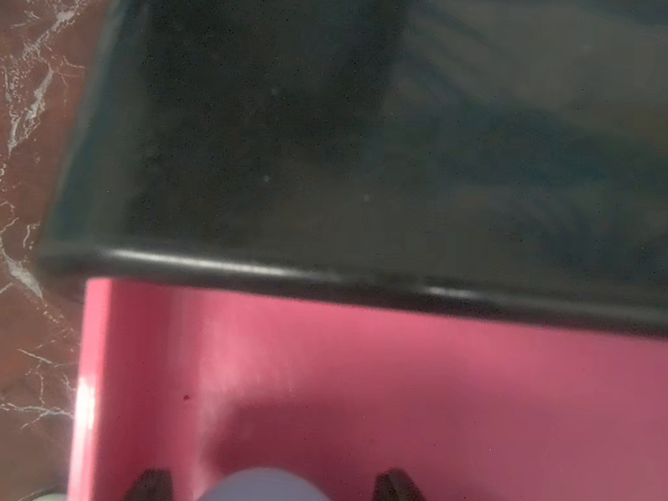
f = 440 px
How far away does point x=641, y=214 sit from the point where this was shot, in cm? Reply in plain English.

The distance from the camera to point x=641, y=214 is 7.2 centimeters.

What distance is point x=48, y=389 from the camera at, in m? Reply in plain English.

Relative to the camera, point x=48, y=389 sits at a depth of 0.231 meters.

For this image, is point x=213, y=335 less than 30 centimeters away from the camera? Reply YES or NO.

YES

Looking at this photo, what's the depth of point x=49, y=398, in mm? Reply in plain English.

The z-distance from the camera to point x=49, y=398 is 230 millimeters.

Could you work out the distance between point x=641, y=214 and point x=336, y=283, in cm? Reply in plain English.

The distance separating point x=641, y=214 and point x=336, y=283 is roughly 4.6 centimeters.

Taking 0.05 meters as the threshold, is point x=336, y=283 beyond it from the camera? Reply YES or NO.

YES

